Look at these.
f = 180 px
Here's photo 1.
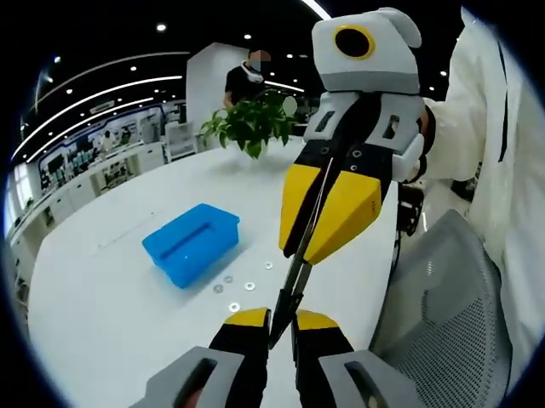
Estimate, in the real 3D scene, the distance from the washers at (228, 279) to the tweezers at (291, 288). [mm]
216

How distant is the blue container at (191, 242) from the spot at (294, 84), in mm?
5355

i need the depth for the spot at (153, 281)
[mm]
247

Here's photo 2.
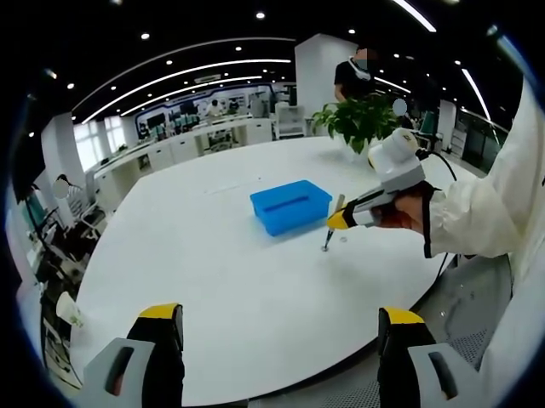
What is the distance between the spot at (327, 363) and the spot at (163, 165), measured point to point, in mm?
2828

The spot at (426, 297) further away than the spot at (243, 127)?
No

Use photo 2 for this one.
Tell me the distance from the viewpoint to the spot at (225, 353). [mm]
195

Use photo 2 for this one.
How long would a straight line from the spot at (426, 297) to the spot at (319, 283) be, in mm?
214

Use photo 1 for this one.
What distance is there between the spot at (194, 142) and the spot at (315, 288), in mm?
2794

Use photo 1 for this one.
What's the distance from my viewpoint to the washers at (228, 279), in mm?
274

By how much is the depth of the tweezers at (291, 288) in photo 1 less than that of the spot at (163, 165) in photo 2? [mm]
2028

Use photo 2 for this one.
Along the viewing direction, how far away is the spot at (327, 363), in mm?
179

